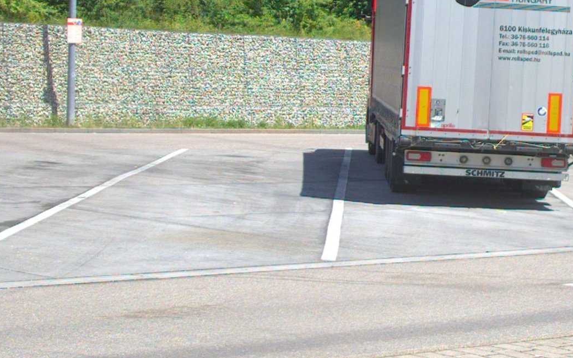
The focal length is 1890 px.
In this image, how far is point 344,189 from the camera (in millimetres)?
29348

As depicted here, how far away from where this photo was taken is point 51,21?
48.6m

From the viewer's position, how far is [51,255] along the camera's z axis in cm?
1847

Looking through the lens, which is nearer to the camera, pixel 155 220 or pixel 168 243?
pixel 168 243

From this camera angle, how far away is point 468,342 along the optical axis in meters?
12.2

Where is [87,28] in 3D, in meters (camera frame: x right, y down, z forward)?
(-5.01, -3.79, 47.99)

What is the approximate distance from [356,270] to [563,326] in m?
5.16

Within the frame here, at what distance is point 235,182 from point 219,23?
23519 mm

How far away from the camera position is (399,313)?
1389 cm

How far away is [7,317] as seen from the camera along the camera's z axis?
1355 centimetres

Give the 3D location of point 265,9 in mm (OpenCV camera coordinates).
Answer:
(-633, -5024, 56267)

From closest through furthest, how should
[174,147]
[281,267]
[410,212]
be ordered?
1. [281,267]
2. [410,212]
3. [174,147]

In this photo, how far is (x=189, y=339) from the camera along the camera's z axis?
481 inches

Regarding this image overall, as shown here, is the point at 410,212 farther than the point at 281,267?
Yes

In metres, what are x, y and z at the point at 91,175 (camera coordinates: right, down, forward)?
(-3.08, -0.06, 29.99)

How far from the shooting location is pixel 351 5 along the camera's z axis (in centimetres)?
5890

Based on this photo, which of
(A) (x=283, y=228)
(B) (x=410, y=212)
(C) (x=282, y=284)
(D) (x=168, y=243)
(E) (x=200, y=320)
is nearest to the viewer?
(E) (x=200, y=320)

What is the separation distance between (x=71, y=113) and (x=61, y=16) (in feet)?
11.7

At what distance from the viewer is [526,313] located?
13.9m

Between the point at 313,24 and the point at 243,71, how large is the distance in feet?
19.2

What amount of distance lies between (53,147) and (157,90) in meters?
12.4

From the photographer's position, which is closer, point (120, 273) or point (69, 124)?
point (120, 273)

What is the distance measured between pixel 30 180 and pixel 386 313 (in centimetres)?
1494
